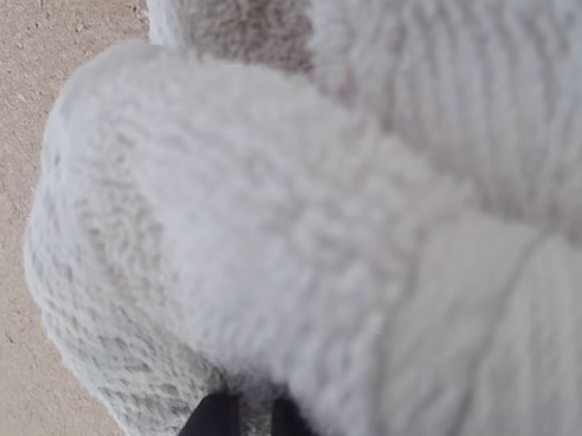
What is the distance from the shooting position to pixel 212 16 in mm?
100

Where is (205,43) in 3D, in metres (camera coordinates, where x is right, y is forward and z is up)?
(-0.012, 0.103, 0.024)

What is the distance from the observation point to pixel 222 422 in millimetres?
83

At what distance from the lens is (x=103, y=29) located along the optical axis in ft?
0.414

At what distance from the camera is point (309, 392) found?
0.273ft

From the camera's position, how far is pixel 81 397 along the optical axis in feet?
0.611

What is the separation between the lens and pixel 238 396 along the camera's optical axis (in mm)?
95

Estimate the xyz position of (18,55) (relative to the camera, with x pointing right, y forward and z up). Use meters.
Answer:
(-0.056, 0.147, 0.034)

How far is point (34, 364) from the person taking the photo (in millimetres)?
200

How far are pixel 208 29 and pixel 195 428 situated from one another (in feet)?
0.173

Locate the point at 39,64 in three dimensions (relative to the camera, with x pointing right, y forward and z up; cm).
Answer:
(-5.0, 14.3, 3.1)

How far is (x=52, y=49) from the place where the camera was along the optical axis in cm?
13.9

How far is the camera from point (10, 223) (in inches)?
6.94
